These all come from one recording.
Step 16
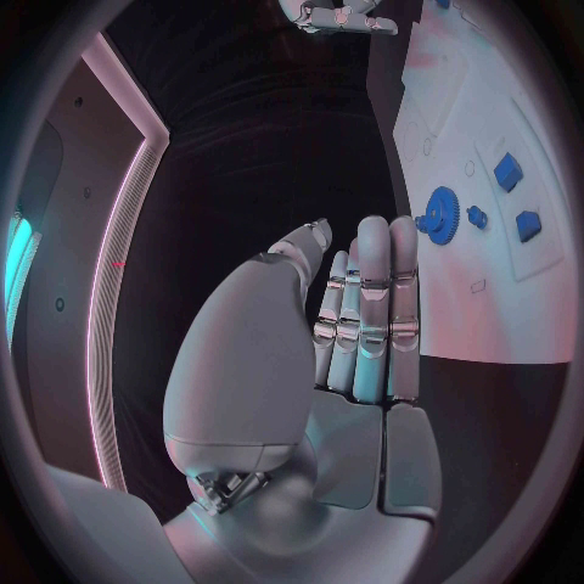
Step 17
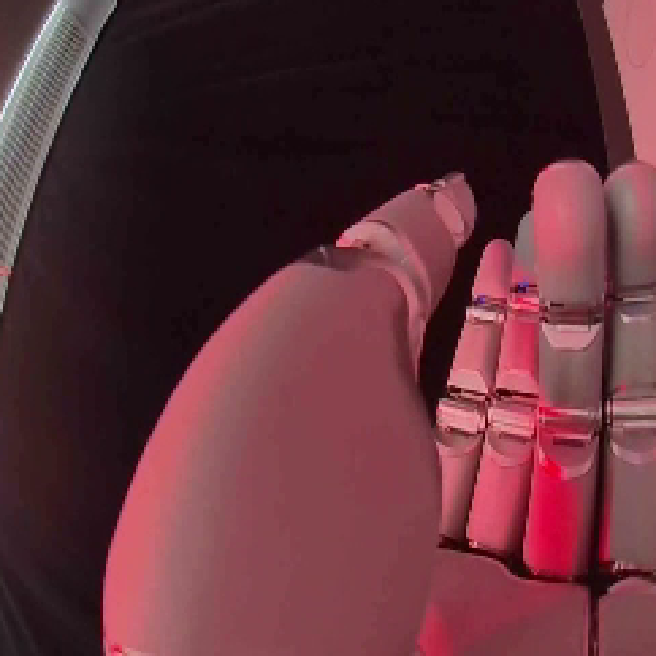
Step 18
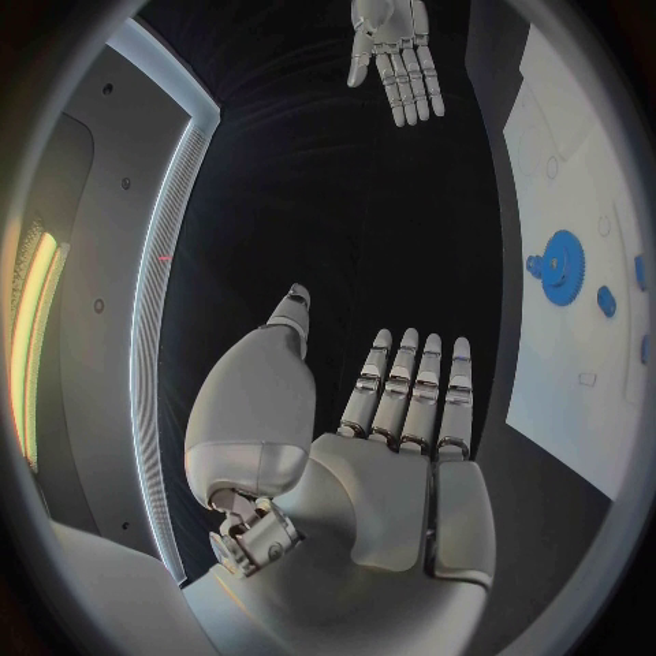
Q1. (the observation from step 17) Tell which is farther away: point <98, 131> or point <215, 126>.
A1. point <98, 131>

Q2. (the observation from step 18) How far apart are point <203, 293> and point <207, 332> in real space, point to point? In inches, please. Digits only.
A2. 7.7

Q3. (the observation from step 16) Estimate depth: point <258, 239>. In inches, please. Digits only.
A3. 27.9

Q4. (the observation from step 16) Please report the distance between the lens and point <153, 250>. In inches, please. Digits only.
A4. 33.9

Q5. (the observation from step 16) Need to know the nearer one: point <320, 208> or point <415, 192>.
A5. point <415, 192>

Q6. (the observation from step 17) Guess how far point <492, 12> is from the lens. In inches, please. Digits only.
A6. 28.7

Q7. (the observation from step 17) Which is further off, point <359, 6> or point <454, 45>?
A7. point <359, 6>

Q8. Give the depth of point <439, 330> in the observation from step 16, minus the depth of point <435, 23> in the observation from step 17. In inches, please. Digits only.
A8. -23.5

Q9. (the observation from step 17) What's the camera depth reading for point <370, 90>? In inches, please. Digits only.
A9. 30.5

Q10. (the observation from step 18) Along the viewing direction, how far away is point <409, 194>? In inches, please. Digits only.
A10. 22.5

